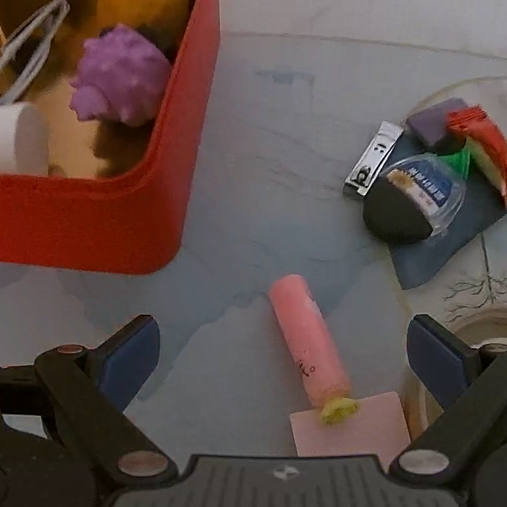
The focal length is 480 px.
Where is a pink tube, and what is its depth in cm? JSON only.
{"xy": [326, 383], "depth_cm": 16.2}
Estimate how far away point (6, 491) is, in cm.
4.8
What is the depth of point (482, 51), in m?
0.314
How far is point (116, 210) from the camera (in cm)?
16.2
